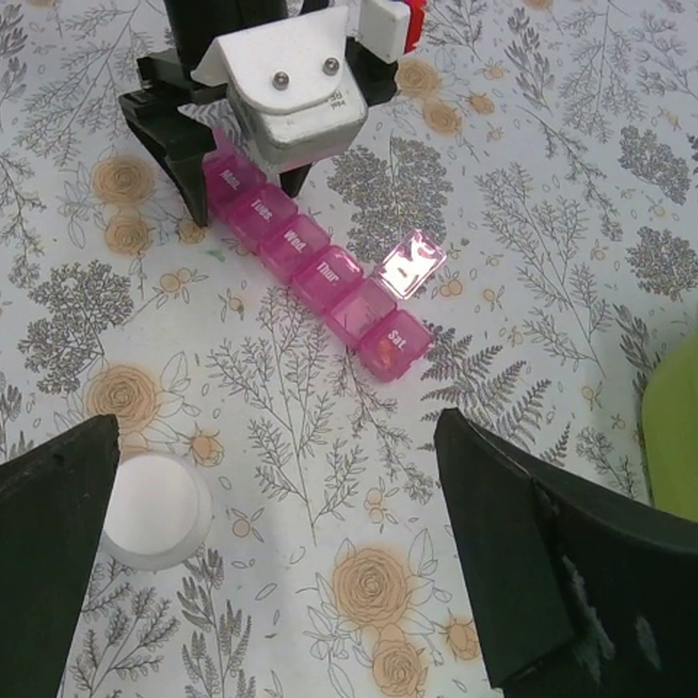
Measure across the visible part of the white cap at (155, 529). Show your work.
Real size ≈ 4.5 cm
Opposite edges: (146, 569), (173, 456)
Size in pixels = √((173 − 146)² + (569 − 456)²) = 116 px
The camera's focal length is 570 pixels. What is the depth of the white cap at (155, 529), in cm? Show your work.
Distance = focal length × real size ÷ size in pixels = 570 × 4.5 ÷ 116 = 22.1 cm
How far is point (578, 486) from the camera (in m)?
0.096
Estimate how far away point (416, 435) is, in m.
0.338
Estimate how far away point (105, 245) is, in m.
0.352
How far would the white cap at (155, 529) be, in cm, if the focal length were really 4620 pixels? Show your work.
Distance = focal length × real size ÷ size in pixels = 4620 × 4.5 ÷ 116 = 179.2 cm
